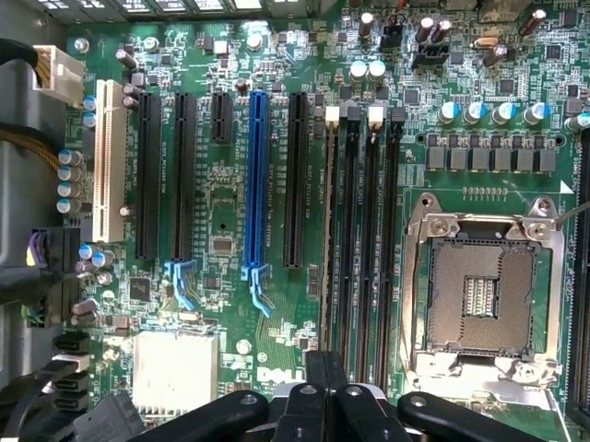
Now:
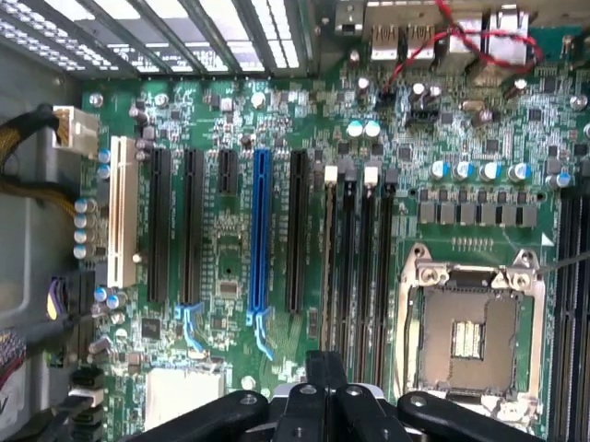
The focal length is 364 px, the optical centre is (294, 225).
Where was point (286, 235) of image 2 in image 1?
[284, 186]
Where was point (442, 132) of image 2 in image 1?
[451, 73]
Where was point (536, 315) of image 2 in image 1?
[555, 269]
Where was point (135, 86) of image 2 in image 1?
[123, 30]
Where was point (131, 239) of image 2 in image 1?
[118, 192]
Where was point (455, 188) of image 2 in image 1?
[466, 133]
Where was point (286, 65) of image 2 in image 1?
[284, 1]
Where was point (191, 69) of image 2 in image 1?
[183, 8]
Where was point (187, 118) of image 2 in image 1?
[179, 63]
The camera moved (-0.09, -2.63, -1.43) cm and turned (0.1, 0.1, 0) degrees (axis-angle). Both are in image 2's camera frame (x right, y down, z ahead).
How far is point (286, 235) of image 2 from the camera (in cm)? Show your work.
Match in image 1: (284, 186)
Lens distortion: small
With the camera's turn undone = (284, 186) rotated by (-0.1, -0.1, 0) degrees = (283, 187)
Parallax in y = 187 − 235 = -48 px
Pixels from centre = 187 − 225 = -38 px
Depth = (focal length × move down − pixels from centre × move ahead) / parallax = (364 × (-2.63) − (-38) × (-1.43)) / (-48) = (-957.32 − 54.34) / (-48) = -1011.66 / (-48) = 21.1 cm
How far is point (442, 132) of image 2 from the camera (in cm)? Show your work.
Match in image 1: (451, 73)
Lens distortion: small
With the camera's turn undone = (451, 73) rotated by (-0.1, -0.1, 0) degrees = (450, 74)
Parallax in y = 74 − 132 = -58 px
Pixels from centre = 74 − 225 = -151 px
Depth = (focal length × move down − pixels from centre × move ahead) / parallax = (364 × (-2.63) − (-151) × (-1.43)) / (-58) = (-957.32 − 215.93) / (-58) = -1173.25 / (-58) = 20.2 cm
